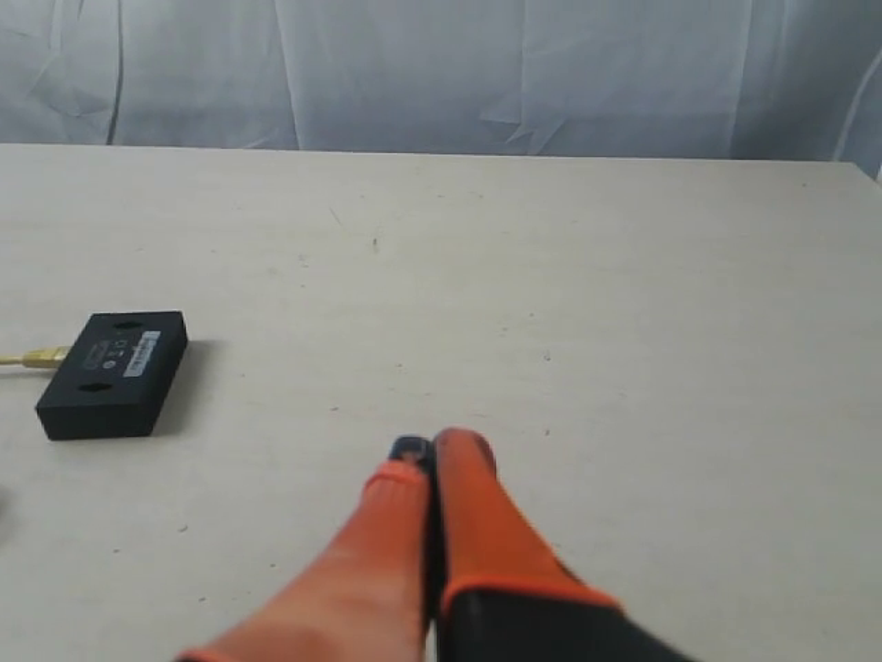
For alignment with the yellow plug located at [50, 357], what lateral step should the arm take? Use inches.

8.6 inches left

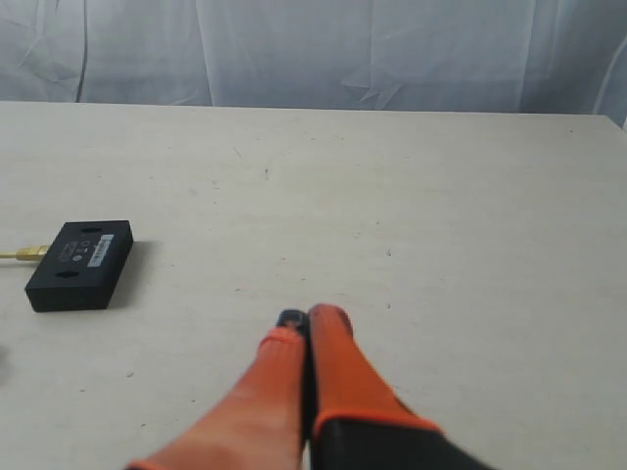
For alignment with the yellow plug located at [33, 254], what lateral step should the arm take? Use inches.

8.6 inches left

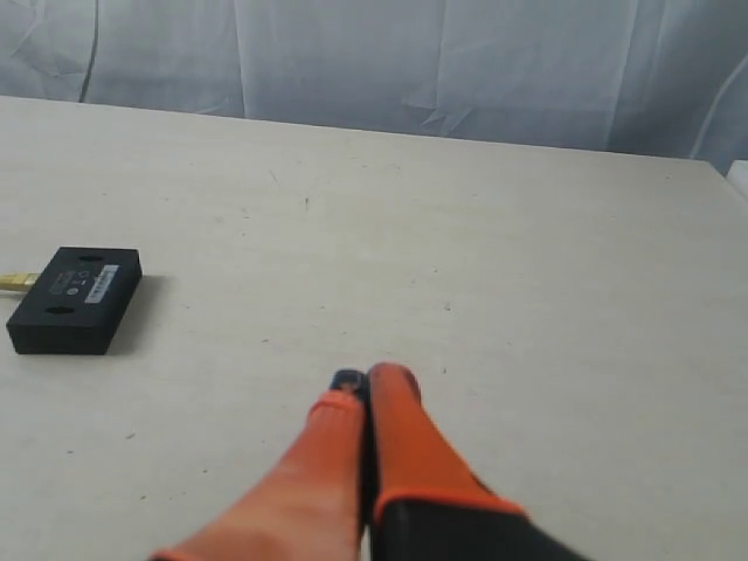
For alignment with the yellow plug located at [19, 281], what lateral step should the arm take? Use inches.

9.0 inches left

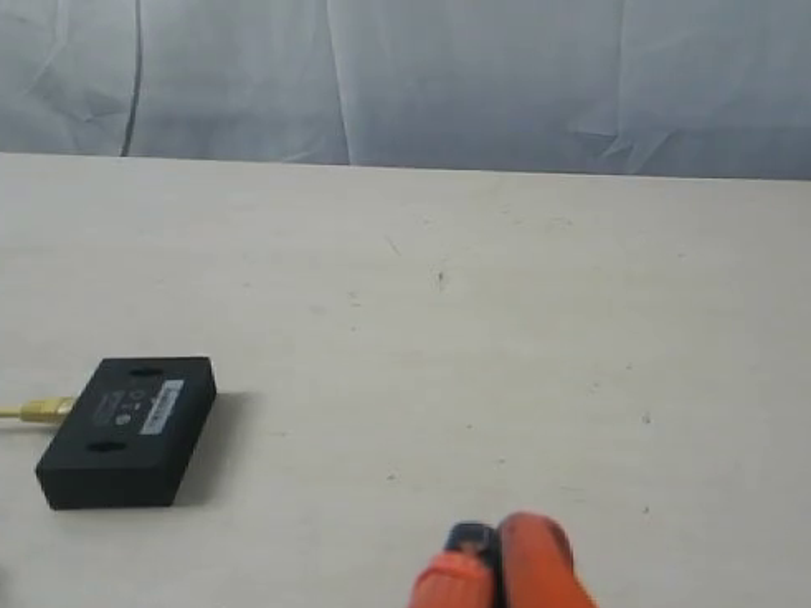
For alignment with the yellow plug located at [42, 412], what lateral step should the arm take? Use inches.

8.5 inches left

